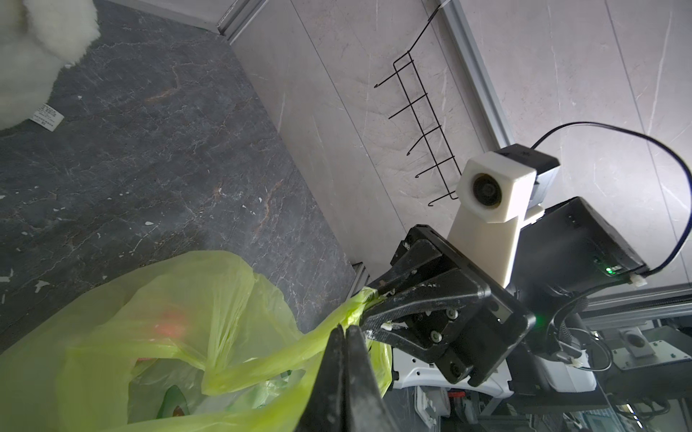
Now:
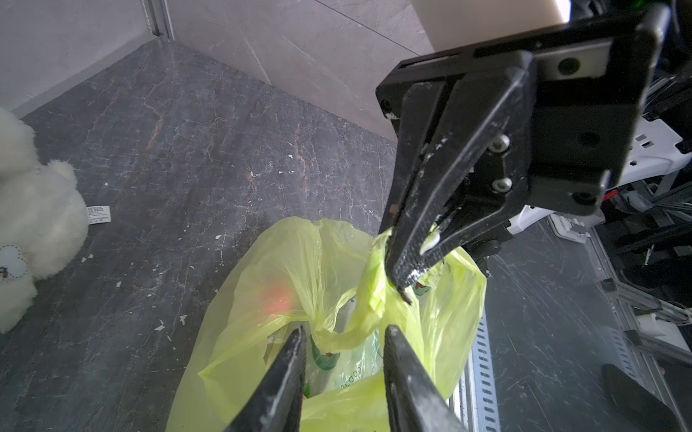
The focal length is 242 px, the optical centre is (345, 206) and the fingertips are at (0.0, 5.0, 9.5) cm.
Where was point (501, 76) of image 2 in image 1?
[475, 285]
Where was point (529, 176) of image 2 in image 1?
[449, 346]
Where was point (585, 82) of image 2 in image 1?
[496, 320]
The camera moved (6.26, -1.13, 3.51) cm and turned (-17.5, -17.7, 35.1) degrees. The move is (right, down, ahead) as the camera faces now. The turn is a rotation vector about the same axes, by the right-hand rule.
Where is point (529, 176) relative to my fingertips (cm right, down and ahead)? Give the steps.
Match in image 1: (449, 346)
Lens distortion: small, but non-square pixels can throw off triangulation
Depth ≈ 10.6 cm
Right of the camera = (x − centre x) × depth / focal length = (529 − 345) × 10.6 / 242 = 8.1 cm
Down from the camera = (y − centre y) × depth / focal length = (176 − 206) × 10.6 / 242 = -1.3 cm
Offset = (right, down, depth) − fingertips = (8.1, -1.3, 10.6) − (0.0, 5.0, 9.5) = (8.1, -6.3, 1.1) cm
Would closing now pinch that exact spot? no
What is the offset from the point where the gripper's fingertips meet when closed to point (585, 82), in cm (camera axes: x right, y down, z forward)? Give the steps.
Match in image 1: (496, 320)
Lens distortion: small, but non-square pixels can throw off triangulation
Depth ≈ 8.4 cm
Right of the camera ≈ 8.3 cm
Down from the camera ≈ -4.0 cm
Offset = (right, down, depth) − fingertips = (8.3, -4.0, 8.4) − (0.0, 5.0, 9.5) = (8.3, -9.0, -1.1) cm
Would closing now pinch that exact spot? no
